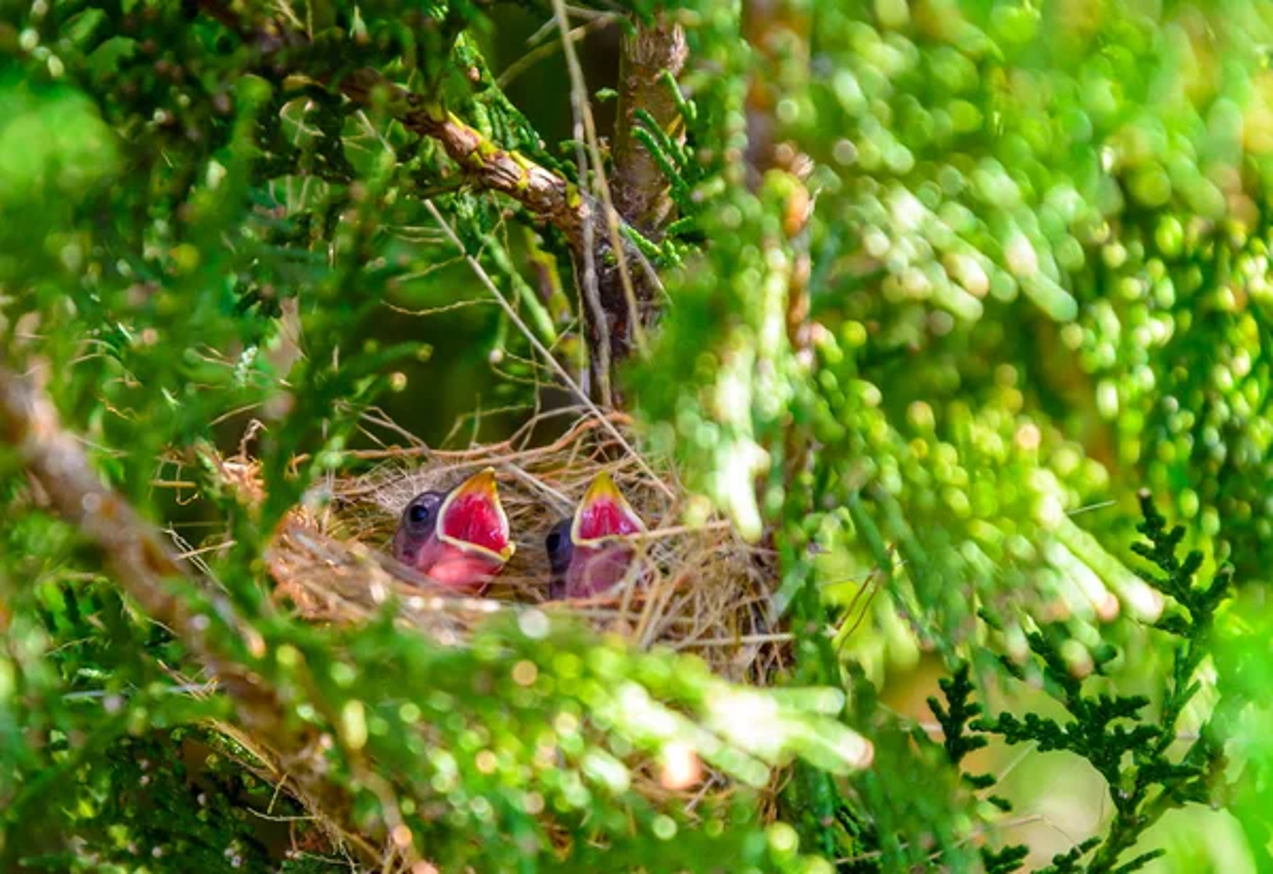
Does the baby bird at [593, 542] have a width larger than 2 inches? Reply YES or NO. Answer: NO.
Give me the range from the camera to the baby bird at [593, 542]. I need it in inches. Number only. Answer: 15
